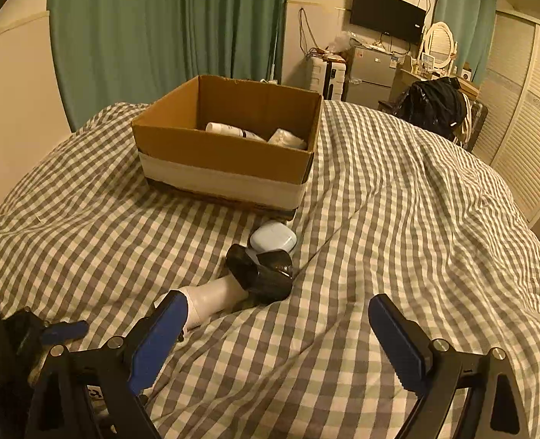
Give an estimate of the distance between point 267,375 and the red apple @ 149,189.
I can't find the red apple in this picture.
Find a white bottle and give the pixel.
212,294
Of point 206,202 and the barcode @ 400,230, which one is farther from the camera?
I'd need a view that shows the barcode, and this one doesn't.
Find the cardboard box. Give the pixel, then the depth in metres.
222,154, 0.237 metres
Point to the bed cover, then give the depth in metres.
414,220, 0.310 metres
